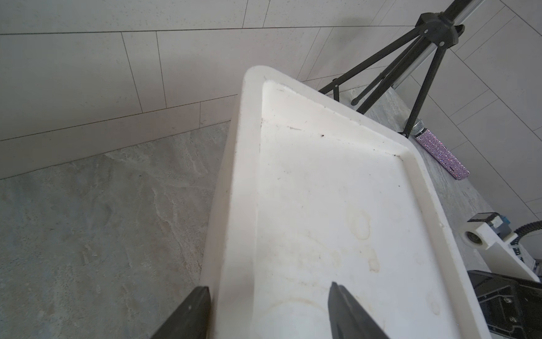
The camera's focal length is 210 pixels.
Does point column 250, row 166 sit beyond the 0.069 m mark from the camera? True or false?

true

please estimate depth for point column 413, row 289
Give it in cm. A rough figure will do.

roughly 16 cm

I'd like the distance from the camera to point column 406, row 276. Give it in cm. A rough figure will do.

roughly 16 cm

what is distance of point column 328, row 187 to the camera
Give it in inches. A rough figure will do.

roughly 7 in

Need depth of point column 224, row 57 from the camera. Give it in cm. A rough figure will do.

roughly 34 cm

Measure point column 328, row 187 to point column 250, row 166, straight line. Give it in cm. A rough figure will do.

roughly 8 cm

